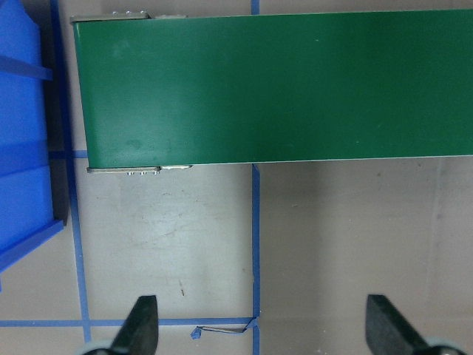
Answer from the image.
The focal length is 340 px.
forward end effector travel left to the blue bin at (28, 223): 22.8 cm
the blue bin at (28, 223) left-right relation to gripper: Left
